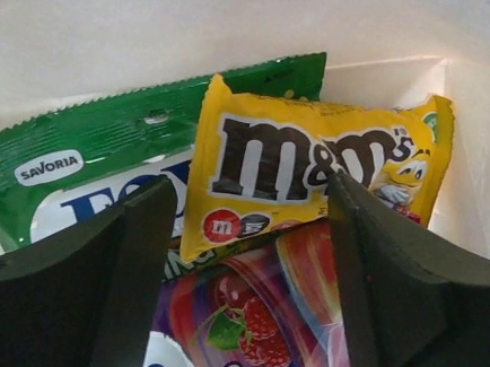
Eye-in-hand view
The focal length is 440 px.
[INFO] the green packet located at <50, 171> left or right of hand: left
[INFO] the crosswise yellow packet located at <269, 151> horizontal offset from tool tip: 0.006 m to the right
